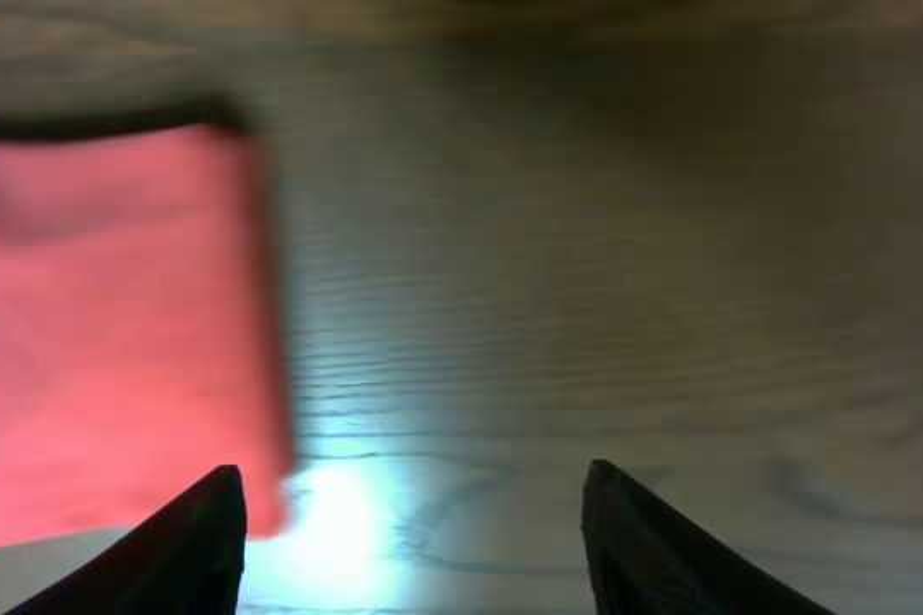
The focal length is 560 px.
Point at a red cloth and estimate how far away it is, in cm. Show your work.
Pixel: (76, 361)
Endpoints: (60, 144), (81, 530)
Size in the image = √((81 - 60)² + (530 - 144)²) = 387 px
Actual size ≈ 16.3 cm
Distance = focal length × actual size / size in the image = 560 × 16.3 / 387 = 23.6 cm
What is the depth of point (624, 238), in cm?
22.7
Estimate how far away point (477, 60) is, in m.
0.211
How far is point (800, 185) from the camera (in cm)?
22.6
